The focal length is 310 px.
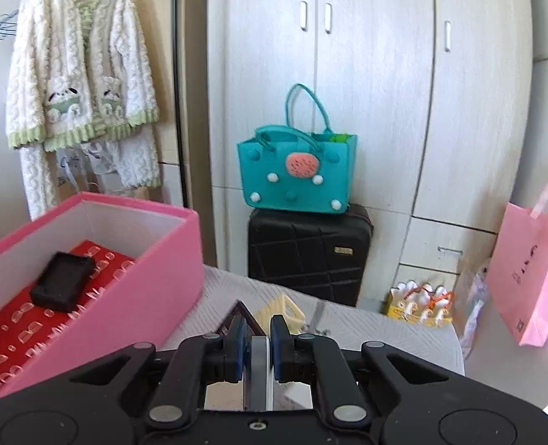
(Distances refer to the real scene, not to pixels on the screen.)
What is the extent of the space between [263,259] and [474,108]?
806 mm

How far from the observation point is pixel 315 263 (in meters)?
0.88

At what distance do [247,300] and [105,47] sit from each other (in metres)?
1.03

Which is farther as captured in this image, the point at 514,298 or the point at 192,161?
the point at 192,161

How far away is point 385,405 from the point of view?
62mm

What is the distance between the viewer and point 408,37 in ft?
2.41

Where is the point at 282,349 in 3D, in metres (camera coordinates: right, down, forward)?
(0.003, 0.042, 0.098)

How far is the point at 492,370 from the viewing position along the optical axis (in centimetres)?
66.5

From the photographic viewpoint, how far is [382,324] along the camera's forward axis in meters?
0.33

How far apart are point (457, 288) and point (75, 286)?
1.14m

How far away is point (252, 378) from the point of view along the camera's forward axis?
10.3cm

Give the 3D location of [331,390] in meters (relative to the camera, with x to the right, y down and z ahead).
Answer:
(0.014, 0.038, 0.063)

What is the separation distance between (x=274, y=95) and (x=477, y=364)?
1.08 meters

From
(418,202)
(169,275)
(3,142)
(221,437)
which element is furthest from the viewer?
(3,142)

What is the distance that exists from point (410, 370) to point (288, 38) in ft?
3.18

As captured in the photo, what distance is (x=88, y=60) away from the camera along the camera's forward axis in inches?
32.26

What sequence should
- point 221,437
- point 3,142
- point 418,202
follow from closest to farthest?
point 221,437 → point 418,202 → point 3,142

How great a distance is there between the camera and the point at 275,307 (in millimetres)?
292

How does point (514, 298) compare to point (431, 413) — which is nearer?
point (431, 413)

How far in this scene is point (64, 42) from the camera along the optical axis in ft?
2.32

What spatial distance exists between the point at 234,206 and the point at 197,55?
64.4 cm

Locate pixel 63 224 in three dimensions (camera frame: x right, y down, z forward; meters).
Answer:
(-0.284, -0.004, 0.355)

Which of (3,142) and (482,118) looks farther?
(3,142)
